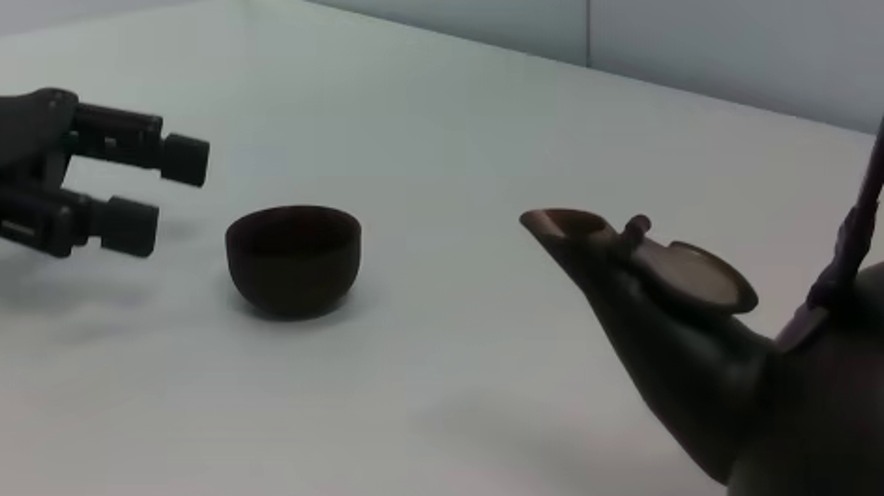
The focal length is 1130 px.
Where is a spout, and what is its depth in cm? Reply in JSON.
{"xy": [695, 365], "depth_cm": 25.6}
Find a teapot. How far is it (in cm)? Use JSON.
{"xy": [780, 418], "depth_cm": 22.7}
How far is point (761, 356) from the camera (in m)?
0.25
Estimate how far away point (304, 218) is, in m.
0.46
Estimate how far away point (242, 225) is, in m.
0.45
